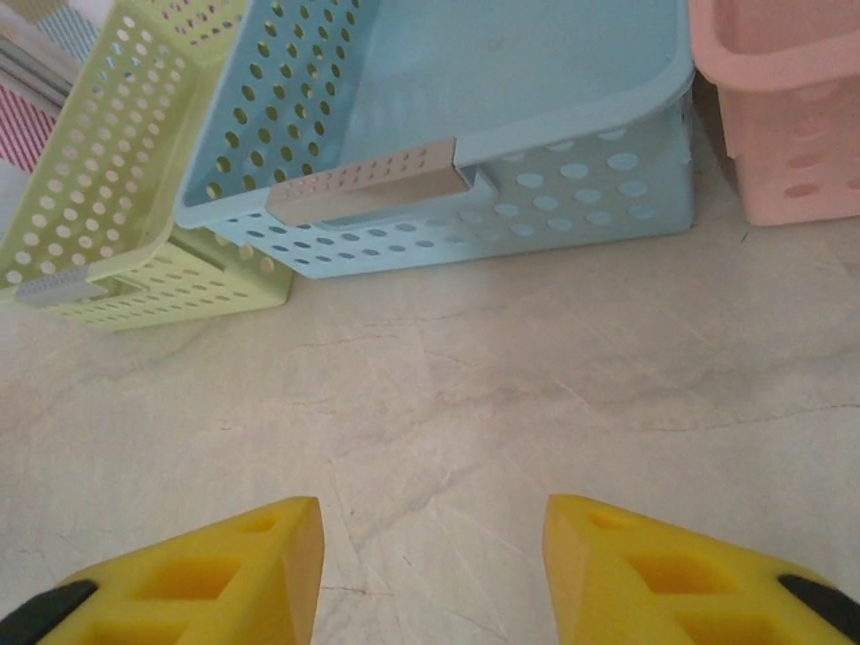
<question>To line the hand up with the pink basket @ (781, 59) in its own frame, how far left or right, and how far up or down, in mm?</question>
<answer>To center the pink basket @ (781, 59) on the tool axis, the gripper moves 74 mm to the right and 74 mm up.</answer>
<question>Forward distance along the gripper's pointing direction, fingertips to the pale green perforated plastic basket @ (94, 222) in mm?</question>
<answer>Roughly 321 mm ahead of the tips.</answer>
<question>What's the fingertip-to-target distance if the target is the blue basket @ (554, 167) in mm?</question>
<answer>The gap is 115 mm.</answer>
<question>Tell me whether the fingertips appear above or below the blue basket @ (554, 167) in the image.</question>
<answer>The fingertips appear below the blue basket @ (554, 167) in the image.</answer>
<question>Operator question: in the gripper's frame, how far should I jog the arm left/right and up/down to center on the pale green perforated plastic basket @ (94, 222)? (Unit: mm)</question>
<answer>You'd move 253 mm to the left and 33 mm down.</answer>
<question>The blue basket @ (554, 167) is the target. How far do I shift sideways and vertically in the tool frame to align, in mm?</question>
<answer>The in-plane displacement from the gripper axis to the blue basket @ (554, 167) amounts to 38 mm to the right and 44 mm up.</answer>
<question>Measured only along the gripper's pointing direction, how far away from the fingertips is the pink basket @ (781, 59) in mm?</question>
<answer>56 mm in the pointing direction.</answer>
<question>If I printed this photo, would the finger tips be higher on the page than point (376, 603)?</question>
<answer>Yes.</answer>
